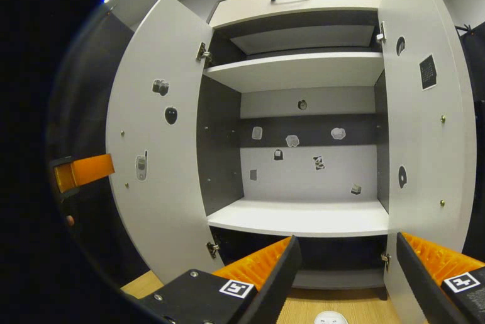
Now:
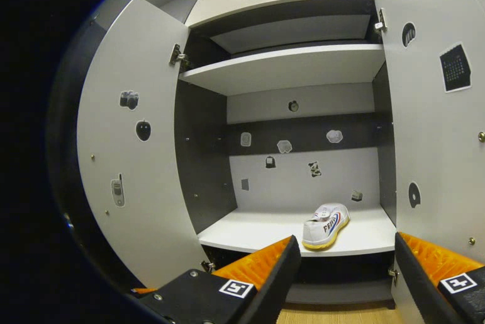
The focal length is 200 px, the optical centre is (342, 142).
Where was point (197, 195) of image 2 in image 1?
[210, 180]
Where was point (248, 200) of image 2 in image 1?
[255, 190]
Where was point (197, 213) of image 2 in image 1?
[209, 197]
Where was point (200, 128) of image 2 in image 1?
[217, 120]
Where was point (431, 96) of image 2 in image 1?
[413, 95]
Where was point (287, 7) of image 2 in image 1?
[302, 16]
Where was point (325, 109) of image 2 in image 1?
[331, 108]
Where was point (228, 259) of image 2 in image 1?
[231, 243]
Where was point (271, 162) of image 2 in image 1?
[279, 155]
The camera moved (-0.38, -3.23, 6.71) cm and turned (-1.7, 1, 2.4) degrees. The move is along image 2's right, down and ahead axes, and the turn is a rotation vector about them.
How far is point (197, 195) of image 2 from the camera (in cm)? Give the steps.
Match in image 1: (210, 180)
Lens distortion: too large to triangulate
Depth by eye ~ 40.2 cm
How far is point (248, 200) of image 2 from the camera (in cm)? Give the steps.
Match in image 1: (255, 190)
Lens distortion: too large to triangulate
Depth by eye ~ 61.1 cm
